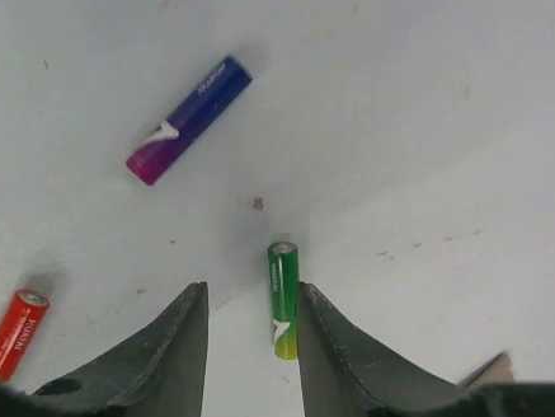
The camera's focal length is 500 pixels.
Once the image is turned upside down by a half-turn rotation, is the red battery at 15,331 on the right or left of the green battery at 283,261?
right

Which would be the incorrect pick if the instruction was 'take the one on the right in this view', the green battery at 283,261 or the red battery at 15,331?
the red battery

